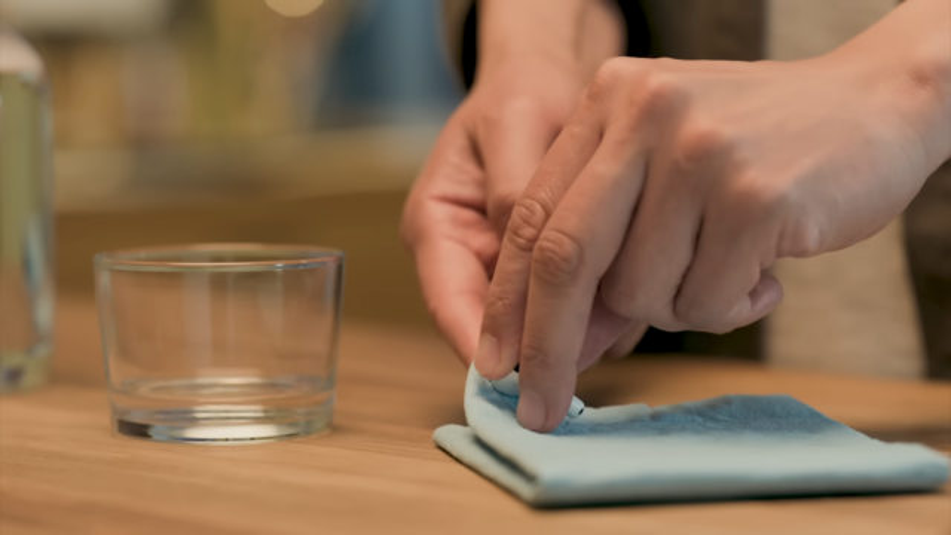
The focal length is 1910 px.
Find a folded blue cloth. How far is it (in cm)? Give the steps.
Position in the image: (679, 449)
Edge pixels: (434, 436), (947, 462)
Apparent size = √((947 − 434)² + (462 − 436)²) = 514 px
Actual size ≈ 14.7 cm
Depth = focal length × actual size ÷ apparent size = 1910 × 14.7 ÷ 514 = 54.6 cm
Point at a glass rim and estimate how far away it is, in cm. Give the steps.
Position in the image: (222, 248)
Edge pixels: (94, 260), (343, 254)
Apparent size = √((343 − 94)² + (260 − 254)²) = 249 px
Actual size ≈ 8.6 cm
Depth = focal length × actual size ÷ apparent size = 1910 × 8.6 ÷ 249 = 66.0 cm
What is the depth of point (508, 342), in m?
0.61
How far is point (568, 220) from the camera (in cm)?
57.8
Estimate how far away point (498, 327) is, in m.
0.61
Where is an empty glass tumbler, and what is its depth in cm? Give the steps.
Position in the image: (220, 339)
Edge pixels: (104, 342), (336, 339)
Apparent size = √((336 − 104)² + (342 − 339)²) = 232 px
Actual size ≈ 7.5 cm
Depth = focal length × actual size ÷ apparent size = 1910 × 7.5 ÷ 232 = 61.7 cm
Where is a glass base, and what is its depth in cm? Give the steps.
Position in the image: (223, 424)
Edge pixels: (115, 425), (330, 422)
Apparent size = √((330 − 115)² + (425 − 422)²) = 215 px
Actual size ≈ 7.0 cm
Depth = focal length × actual size ÷ apparent size = 1910 × 7.0 ÷ 215 = 62.2 cm
